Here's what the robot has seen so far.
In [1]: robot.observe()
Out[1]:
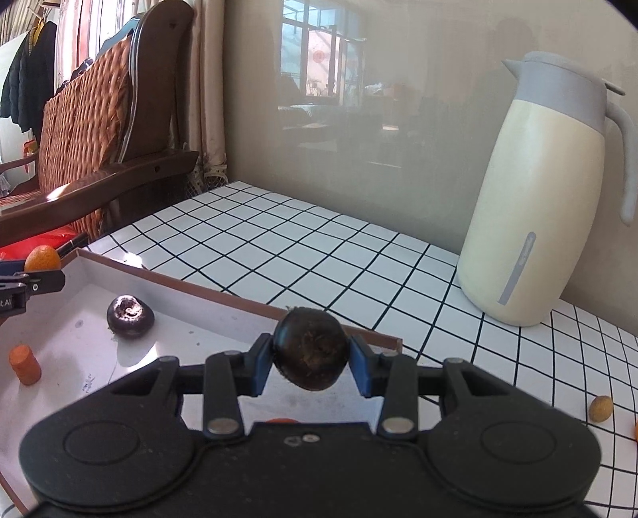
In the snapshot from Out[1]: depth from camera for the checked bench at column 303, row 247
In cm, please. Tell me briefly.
Approximately 35.9cm.

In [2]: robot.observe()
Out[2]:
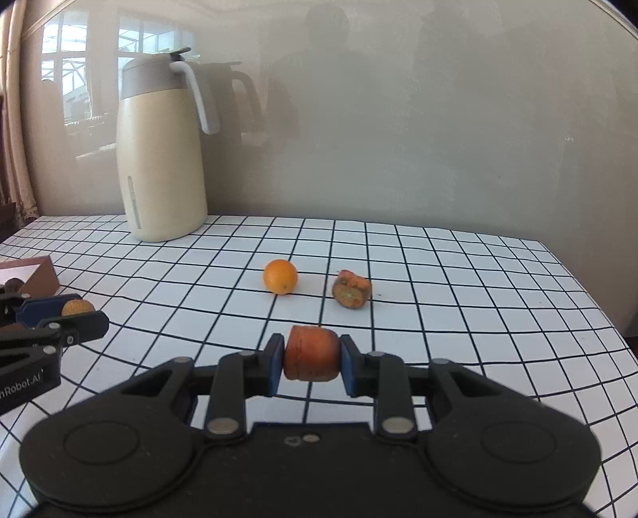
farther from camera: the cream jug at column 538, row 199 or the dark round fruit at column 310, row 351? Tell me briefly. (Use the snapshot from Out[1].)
The cream jug, by depth.

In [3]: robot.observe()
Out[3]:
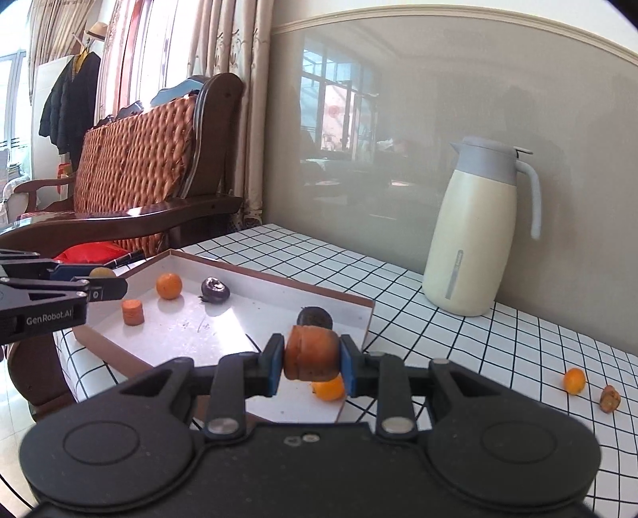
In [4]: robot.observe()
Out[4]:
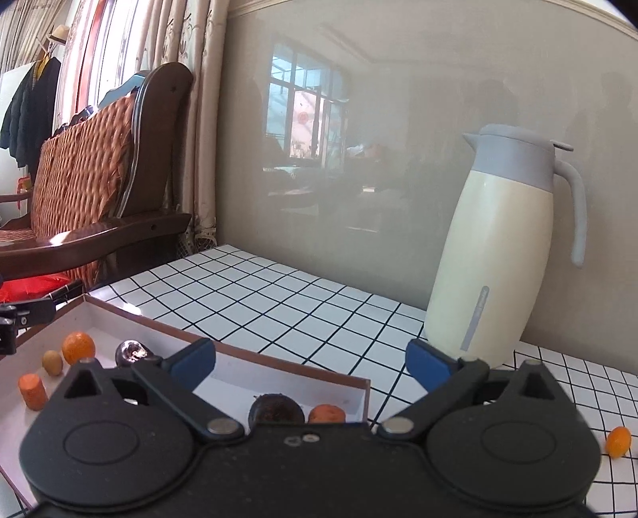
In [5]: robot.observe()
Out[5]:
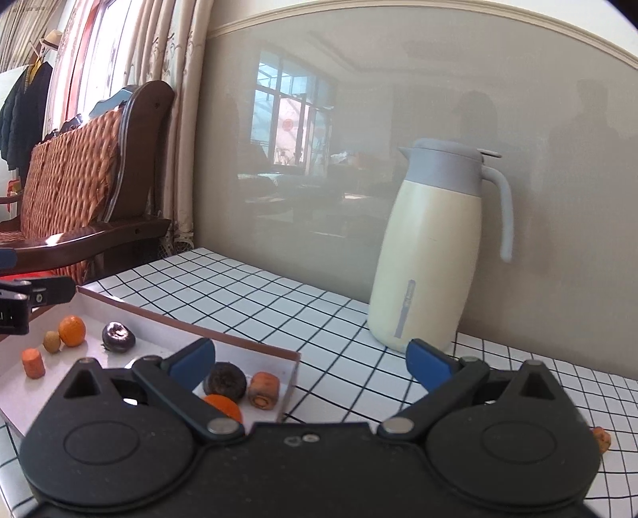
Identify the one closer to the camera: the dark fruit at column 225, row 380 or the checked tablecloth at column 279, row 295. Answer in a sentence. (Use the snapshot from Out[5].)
The nearer one is the dark fruit.

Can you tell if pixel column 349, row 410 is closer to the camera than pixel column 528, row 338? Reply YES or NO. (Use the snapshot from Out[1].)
YES.

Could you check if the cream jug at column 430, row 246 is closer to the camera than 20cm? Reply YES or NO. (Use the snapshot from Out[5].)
NO.

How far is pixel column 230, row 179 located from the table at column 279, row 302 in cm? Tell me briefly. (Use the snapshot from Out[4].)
Straight line: 33.2cm.

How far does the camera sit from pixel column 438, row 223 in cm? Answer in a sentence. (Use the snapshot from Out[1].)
That's 39.5cm.

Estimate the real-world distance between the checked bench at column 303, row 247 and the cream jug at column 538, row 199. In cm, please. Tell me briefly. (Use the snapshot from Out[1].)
Around 26.4cm.

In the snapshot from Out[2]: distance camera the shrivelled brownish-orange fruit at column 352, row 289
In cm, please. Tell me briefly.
Approximately 26.0cm.

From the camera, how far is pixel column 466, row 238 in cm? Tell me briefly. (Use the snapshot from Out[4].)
28.0cm from the camera.

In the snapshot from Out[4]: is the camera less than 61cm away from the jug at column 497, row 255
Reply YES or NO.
YES.

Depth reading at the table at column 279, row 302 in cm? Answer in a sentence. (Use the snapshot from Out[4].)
It's about 41.2cm away.

